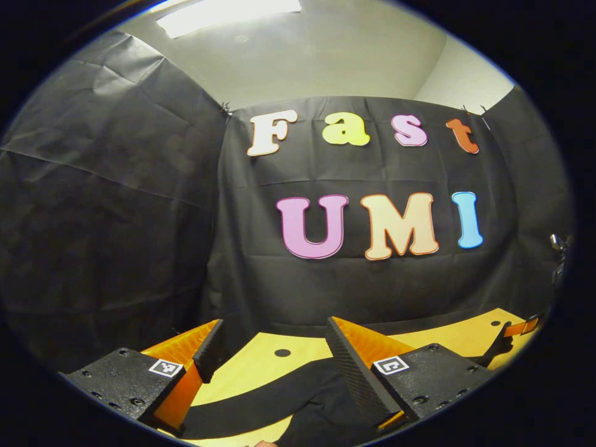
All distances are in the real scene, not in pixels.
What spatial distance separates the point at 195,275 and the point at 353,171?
0.851 meters

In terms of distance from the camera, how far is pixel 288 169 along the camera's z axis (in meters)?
0.887

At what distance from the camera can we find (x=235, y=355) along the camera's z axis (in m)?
0.444

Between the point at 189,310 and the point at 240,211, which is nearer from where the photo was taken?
the point at 189,310

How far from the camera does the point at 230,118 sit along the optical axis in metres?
1.029

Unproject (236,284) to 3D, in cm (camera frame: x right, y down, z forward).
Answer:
(-28.6, 33.3, 86.3)

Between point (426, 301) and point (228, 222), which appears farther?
point (228, 222)

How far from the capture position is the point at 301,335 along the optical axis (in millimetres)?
750

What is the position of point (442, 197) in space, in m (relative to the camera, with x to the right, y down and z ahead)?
(0.647, -0.129, 0.690)

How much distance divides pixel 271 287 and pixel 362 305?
0.404 m

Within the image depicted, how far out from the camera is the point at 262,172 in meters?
0.918

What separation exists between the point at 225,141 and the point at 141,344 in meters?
1.174

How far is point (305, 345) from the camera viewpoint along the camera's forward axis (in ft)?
1.737

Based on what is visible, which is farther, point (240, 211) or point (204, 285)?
point (240, 211)

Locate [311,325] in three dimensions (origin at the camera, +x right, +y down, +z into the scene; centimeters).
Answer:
(7.0, 49.8, 75.0)

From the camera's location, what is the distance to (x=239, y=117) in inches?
39.96

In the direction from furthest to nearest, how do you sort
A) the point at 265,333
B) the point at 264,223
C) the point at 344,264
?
the point at 264,223 > the point at 344,264 > the point at 265,333

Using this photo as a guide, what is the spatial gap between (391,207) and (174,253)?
0.864m

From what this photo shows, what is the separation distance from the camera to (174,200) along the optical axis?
61.3cm

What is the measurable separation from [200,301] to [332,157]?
37.26 inches

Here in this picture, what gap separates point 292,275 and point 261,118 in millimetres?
970

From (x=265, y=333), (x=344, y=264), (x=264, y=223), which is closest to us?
(x=265, y=333)

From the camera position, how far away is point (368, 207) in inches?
30.14
